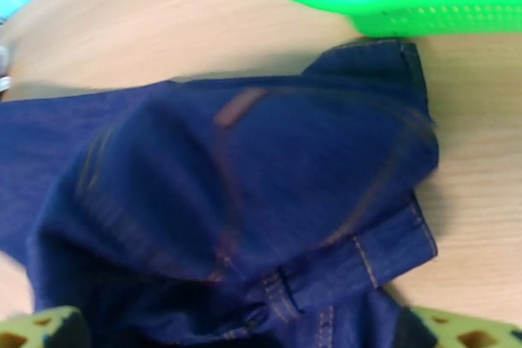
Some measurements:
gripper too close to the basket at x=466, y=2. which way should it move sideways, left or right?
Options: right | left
left
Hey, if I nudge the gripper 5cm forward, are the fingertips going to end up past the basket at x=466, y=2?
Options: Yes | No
No
